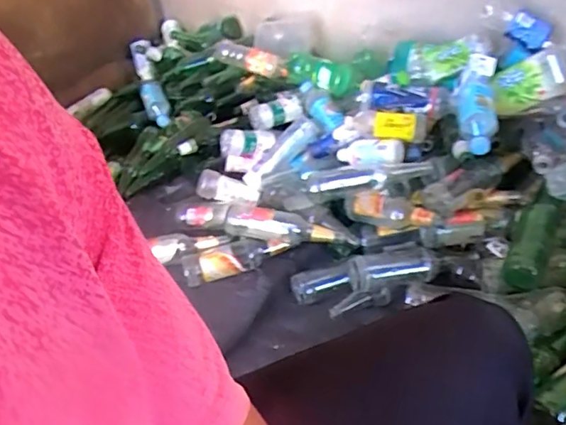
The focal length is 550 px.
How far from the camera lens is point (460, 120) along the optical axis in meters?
1.088

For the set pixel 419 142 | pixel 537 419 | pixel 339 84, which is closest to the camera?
pixel 537 419

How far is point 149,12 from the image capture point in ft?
5.968

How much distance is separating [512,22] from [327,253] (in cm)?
61.3

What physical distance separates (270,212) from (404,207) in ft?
0.952

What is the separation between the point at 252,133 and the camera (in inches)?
53.59

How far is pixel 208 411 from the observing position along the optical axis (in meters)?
0.343

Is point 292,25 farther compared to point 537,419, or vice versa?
point 292,25

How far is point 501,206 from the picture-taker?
3.619ft

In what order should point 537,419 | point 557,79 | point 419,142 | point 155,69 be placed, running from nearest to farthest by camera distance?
point 537,419 → point 557,79 → point 419,142 → point 155,69

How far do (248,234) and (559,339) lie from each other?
25.09 inches

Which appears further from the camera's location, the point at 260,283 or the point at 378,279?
the point at 260,283

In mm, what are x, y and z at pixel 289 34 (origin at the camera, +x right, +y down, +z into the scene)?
(18, -502, 1550)

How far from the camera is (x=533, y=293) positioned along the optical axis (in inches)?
40.27

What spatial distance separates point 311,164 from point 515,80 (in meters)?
0.467

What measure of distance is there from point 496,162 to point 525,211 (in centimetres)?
11.9

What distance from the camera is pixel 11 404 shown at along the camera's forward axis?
20.3 cm

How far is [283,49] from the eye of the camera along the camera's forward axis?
5.266ft

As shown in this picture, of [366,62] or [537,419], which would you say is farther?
[366,62]

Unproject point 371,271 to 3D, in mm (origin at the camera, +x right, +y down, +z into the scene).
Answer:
(175, 115, 1081)

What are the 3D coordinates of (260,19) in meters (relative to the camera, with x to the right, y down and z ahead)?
(-0.066, -0.562, 1.600)

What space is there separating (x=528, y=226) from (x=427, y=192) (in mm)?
193

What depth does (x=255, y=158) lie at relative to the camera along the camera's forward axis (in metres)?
1.373
